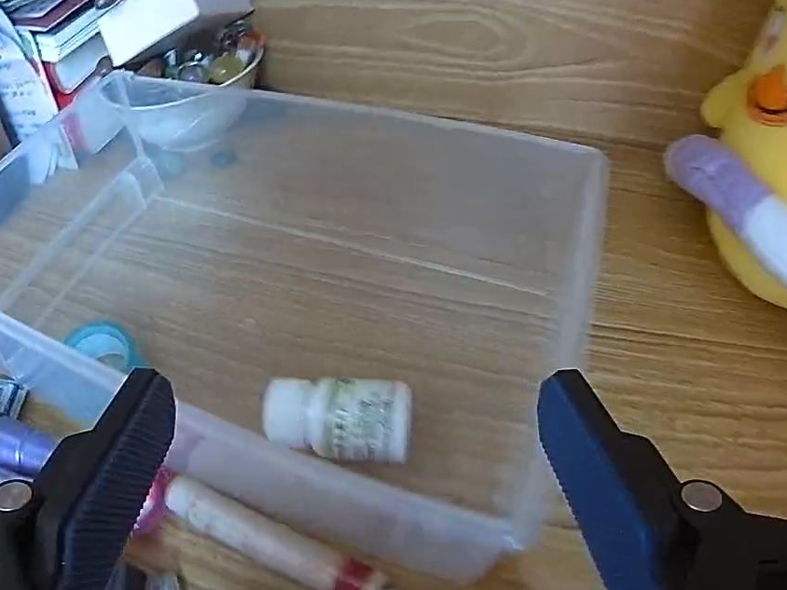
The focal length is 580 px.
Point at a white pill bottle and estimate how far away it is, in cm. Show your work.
Pixel: (345, 419)
Opposite edges: (262, 416), (411, 422)
Apparent size = sqrt((411 - 262)**2 + (422 - 416)**2) = 149 px
Actual size ~ 5.1 cm
Distance from the camera = focal length * actual size / apparent size = 580 * 5.1 / 149 = 19.9 cm
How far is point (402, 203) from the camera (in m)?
0.28
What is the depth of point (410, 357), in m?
0.24
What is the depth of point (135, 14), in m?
0.31
